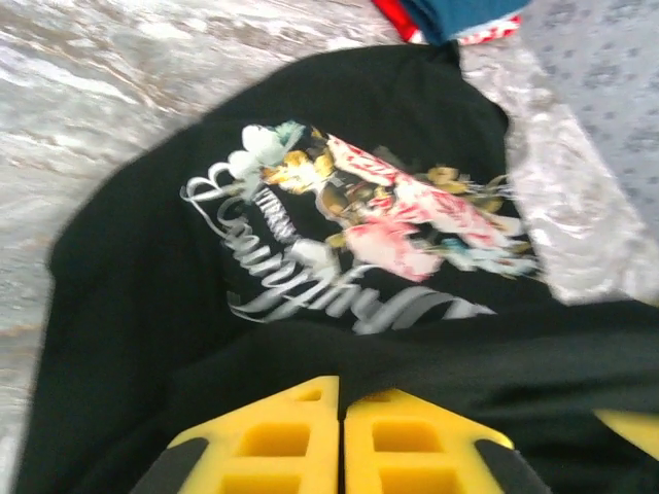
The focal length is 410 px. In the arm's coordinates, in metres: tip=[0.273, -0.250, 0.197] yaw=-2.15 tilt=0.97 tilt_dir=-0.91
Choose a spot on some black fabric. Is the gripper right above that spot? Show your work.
Black fabric: at (154, 268)
Going straight down, the gripper lands at: (210, 424)
Offset right in the picture ≈ -0.047 m
Offset up in the picture ≈ 0.081 m
Picture right, in the arm's axes = (cos(yaw), sin(yaw)) = (cos(-2.15), sin(-2.15)) = (-0.547, -0.837)
Picture up, in the arm's axes = (-sin(yaw), cos(yaw)) = (0.837, -0.547)
Move = offset right · picture right + offset up · picture up = -0.047 · (-0.547, -0.837) + 0.081 · (0.837, -0.547) = (0.094, -0.005) m
Goal = tip + move = (0.273, -0.250) + (0.094, -0.005) = (0.367, -0.255) m
Distance to move = √(0.094² + (-0.005)²) = 0.094 m
Lined up (within 0.02 m)? 0.094 ≥ 0.02, so no
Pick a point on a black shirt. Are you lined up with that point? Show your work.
Black shirt: at (412, 103)
Going straight down, the gripper lands at: (210, 424)
Offset right in the picture ≈ 0.149 m
Offset up in the picture ≈ 0.290 m
Picture right, in the arm's axes = (cos(yaw), sin(yaw)) = (cos(-2.15), sin(-2.15)) = (-0.547, -0.837)
Picture up, in the arm's axes = (-sin(yaw), cos(yaw)) = (0.837, -0.547)
Move = offset right · picture right + offset up · picture up = 0.149 · (-0.547, -0.837) + 0.290 · (0.837, -0.547) = (0.161, -0.283) m
Goal = tip + move = (0.273, -0.250) + (0.161, -0.283) = (0.434, -0.533) m
Distance to move = √(0.161² + (-0.283)²) = 0.326 m
Lined up (within 0.02 m)? 0.326 ≥ 0.02, so no
